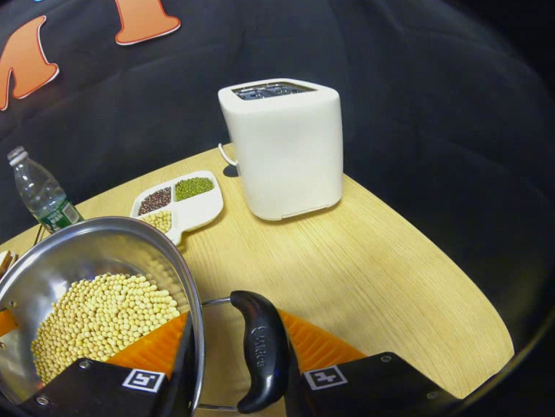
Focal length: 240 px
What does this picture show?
A gripper is at a metal pot of pale yellow beans on a wooden table, with a white toaster-like appliance, a divided dish of beans and a clear bottle nearby.
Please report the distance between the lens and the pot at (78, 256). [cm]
approx. 17.6 cm
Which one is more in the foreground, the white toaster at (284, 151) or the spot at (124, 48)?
the white toaster at (284, 151)
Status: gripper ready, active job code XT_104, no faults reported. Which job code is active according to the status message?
XT_104
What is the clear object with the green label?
A plastic bottle
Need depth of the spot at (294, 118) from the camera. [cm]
approx. 19.9 cm
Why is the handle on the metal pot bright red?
The pot's handle is not red; it is black.
